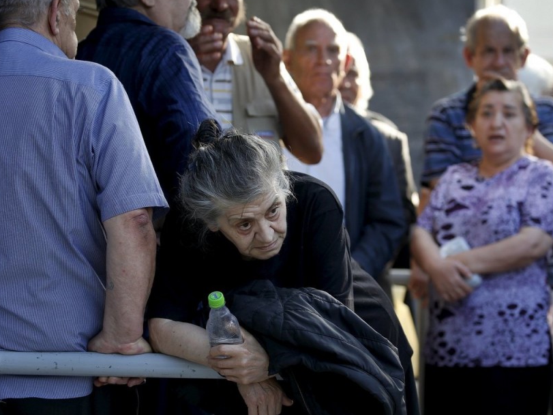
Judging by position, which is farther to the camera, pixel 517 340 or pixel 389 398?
pixel 517 340

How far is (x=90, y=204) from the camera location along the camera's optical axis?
2.59 metres

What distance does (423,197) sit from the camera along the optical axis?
189 inches

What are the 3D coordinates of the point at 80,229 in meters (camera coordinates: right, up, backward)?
(-0.55, -0.06, -2.57)

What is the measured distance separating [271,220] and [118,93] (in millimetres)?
567

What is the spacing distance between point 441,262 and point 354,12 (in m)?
7.88

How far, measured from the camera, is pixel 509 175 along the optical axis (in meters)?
4.19

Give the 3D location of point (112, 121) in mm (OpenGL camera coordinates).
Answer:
(-456, 240, -2532)

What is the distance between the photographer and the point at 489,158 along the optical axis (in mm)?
4303

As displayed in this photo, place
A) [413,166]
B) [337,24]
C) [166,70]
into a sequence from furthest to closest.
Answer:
[413,166] → [337,24] → [166,70]

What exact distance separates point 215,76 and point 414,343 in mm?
3839

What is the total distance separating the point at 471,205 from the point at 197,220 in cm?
195

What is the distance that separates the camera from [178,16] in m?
3.27

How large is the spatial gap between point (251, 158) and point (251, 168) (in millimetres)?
31

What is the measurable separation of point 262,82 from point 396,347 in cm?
142

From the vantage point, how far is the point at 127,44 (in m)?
3.08

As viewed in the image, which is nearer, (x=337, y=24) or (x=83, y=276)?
(x=83, y=276)

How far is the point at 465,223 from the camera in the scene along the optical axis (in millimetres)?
4225

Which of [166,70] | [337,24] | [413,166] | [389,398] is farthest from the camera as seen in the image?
[413,166]

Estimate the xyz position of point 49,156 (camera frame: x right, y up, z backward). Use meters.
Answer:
(-0.63, 0.14, -2.51)

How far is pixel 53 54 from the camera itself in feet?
8.59

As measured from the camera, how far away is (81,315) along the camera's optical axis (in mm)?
2583

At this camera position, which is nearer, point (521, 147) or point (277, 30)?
point (521, 147)
